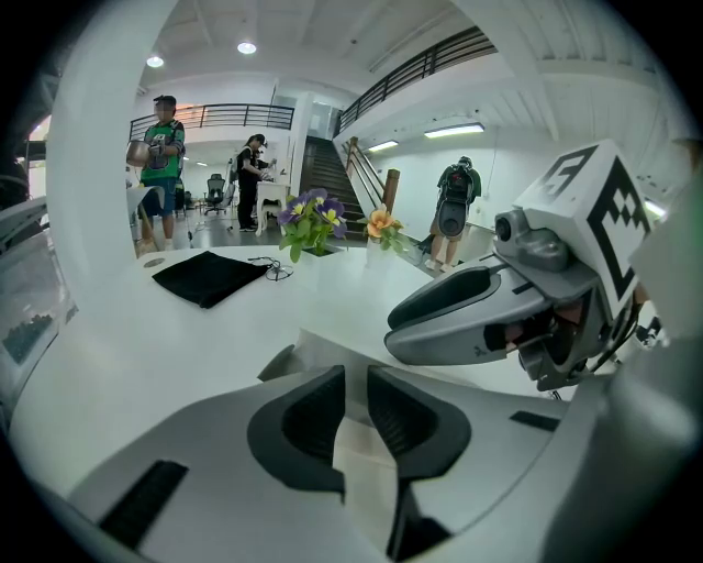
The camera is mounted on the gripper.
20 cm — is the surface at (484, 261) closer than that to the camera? yes
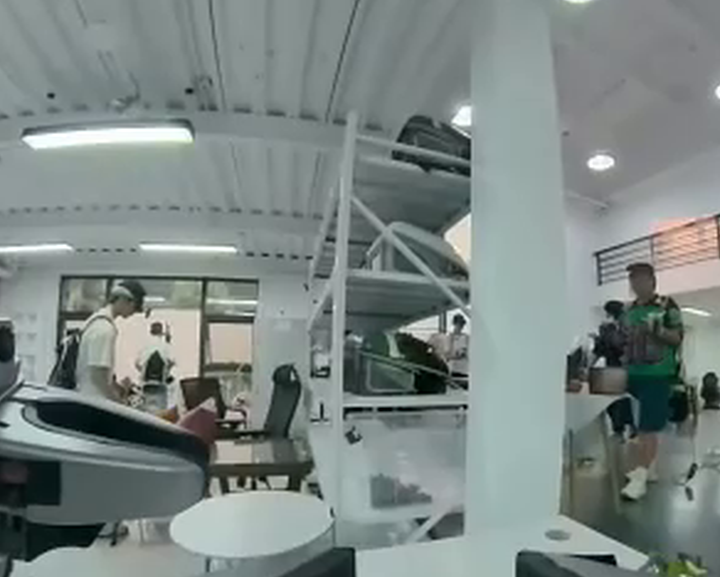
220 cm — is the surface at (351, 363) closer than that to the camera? yes
